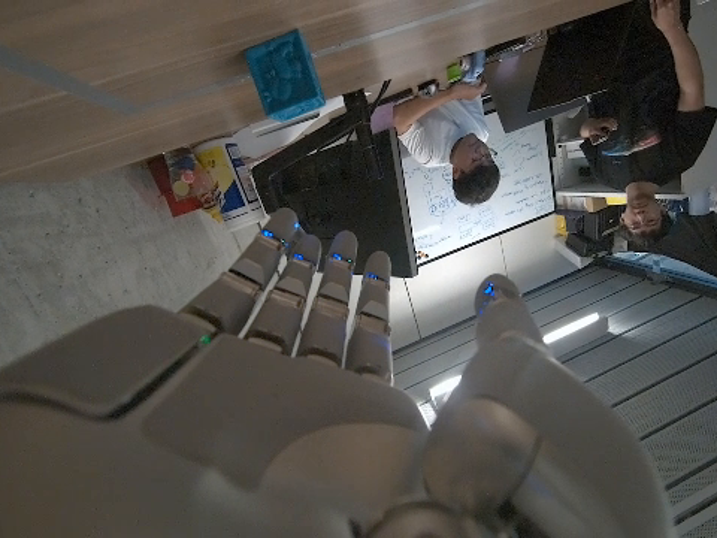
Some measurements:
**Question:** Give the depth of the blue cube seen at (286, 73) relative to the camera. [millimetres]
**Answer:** 318 millimetres

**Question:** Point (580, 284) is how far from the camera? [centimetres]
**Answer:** 269.7 centimetres

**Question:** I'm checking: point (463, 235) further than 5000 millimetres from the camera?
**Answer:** no

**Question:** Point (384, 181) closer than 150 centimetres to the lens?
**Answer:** yes

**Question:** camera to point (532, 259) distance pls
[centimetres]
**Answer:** 274.2 centimetres

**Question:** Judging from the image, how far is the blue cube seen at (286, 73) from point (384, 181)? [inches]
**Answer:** 23.1 inches

